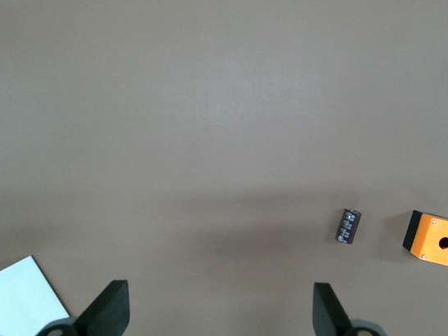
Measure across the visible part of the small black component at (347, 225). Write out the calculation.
Physical span ≈ 6.6 cm
Endpoints: (342, 243), (353, 209)
Apparent span = √((353 − 342)² + (243 − 209)²) = 36 px
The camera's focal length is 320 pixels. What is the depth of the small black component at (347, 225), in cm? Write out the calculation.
Distance = focal length × physical span ÷ apparent span = 320 × 6.6 ÷ 36 = 58.7 cm
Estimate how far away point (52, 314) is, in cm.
60.9
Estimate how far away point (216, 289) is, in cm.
63.4
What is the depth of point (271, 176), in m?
0.603
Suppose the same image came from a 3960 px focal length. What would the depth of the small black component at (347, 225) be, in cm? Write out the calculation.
Distance = focal length × physical span ÷ apparent span = 3960 × 6.6 ÷ 36 = 726.0 cm
